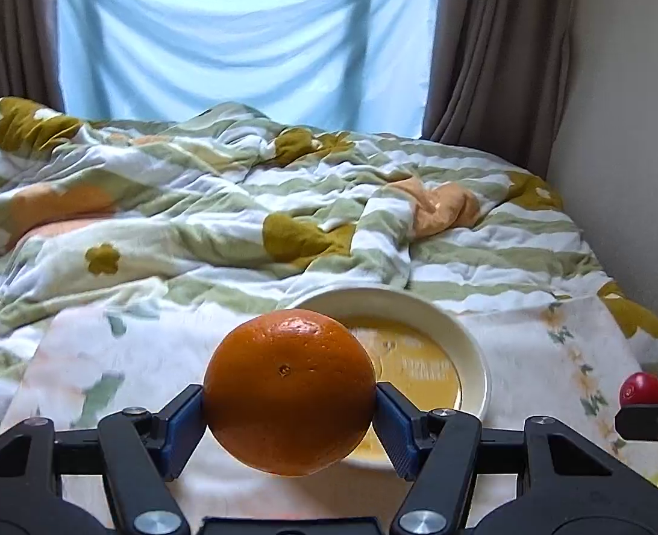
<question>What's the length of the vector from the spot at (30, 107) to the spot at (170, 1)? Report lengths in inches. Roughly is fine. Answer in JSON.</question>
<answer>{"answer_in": 25}</answer>
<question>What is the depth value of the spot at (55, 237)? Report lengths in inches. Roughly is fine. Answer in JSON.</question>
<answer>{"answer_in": 29}</answer>
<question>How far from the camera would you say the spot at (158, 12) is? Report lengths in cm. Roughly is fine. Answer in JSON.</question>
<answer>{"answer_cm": 126}</answer>
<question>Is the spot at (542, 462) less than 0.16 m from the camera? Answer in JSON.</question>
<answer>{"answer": true}</answer>
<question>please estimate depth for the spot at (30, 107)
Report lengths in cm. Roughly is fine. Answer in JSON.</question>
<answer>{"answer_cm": 92}</answer>
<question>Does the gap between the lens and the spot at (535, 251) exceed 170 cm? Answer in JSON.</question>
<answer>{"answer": false}</answer>
